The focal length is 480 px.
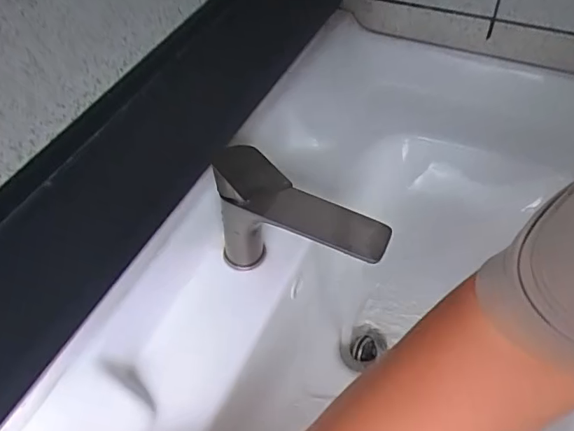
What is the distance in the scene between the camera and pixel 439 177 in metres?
0.569

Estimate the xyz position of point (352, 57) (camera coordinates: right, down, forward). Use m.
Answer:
(0.093, -0.226, 0.689)

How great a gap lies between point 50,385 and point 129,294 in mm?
104

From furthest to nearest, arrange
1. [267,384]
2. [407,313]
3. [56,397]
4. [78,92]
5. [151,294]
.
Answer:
[407,313]
[267,384]
[151,294]
[56,397]
[78,92]

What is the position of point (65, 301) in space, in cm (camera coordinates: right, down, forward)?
(-18.8, 7.3, 41.0)

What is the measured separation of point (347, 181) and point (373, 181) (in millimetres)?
36

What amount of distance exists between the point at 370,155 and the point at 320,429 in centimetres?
41.5

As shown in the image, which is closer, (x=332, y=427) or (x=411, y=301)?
(x=332, y=427)

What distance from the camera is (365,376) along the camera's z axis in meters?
0.340

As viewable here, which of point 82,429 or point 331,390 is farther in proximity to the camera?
point 331,390

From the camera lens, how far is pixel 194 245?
52.8 cm

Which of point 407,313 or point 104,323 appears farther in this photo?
point 407,313

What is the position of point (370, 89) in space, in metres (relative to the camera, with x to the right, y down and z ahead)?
(0.118, -0.178, 0.681)

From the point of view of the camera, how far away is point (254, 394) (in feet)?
1.733

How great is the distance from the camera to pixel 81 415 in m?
0.412

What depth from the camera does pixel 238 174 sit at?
0.402m

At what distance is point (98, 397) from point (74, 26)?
0.303m

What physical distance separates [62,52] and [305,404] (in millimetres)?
432

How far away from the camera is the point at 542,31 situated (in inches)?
24.50

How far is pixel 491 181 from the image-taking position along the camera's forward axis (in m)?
0.563

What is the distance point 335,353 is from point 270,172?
0.983 feet

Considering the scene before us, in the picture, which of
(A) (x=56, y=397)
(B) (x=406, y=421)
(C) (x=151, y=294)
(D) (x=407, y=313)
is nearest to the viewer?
(B) (x=406, y=421)

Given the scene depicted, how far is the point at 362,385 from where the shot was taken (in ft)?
1.104
